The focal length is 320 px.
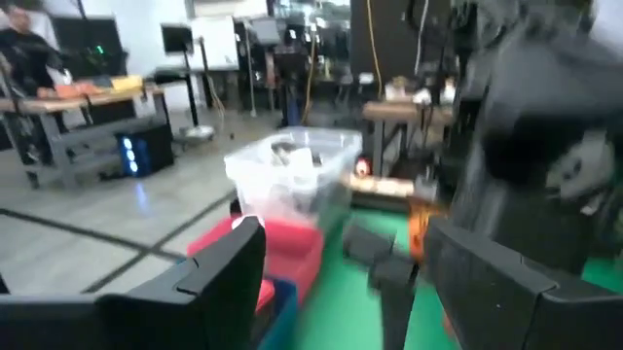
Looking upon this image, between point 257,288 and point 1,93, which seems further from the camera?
point 1,93

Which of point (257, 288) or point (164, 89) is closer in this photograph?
point (257, 288)

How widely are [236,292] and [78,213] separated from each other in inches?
121.60

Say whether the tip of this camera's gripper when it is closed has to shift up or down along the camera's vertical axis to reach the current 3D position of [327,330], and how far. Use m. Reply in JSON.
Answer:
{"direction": "down", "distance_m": 0.181}

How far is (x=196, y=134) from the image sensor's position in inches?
157.27

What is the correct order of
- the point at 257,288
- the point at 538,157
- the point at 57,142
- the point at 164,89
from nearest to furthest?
the point at 257,288 → the point at 538,157 → the point at 57,142 → the point at 164,89

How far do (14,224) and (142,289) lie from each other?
3.24 metres

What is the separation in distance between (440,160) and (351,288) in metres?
0.30

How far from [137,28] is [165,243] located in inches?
142.28

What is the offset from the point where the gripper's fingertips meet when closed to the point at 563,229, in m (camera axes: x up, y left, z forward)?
(-0.006, -0.112, 0.043)

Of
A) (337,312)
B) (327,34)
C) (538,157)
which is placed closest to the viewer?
(538,157)

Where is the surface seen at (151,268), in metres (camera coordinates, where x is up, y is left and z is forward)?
(-0.536, 0.960, 1.842)

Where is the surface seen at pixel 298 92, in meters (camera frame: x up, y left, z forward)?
(1.087, 0.207, 4.030)

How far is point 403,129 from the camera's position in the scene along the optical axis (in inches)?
107.80

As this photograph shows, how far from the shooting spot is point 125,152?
10.097ft

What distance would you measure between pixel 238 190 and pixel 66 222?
8.418 ft

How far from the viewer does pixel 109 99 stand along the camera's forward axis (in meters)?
2.94

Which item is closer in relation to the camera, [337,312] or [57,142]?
[337,312]

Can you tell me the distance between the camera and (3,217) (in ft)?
8.12

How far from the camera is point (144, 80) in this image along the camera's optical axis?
10.951 feet

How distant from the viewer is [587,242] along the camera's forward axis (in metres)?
0.15

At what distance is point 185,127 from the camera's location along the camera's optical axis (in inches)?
171.56

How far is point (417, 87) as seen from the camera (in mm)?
2110

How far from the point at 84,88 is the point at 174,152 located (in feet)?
3.88

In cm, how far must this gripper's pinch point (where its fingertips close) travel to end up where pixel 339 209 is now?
52.7

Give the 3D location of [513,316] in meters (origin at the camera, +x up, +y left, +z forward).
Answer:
(-0.028, -0.041, 0.064)

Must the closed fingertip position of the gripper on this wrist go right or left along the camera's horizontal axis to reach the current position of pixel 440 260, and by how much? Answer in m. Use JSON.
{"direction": "right", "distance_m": 0.027}
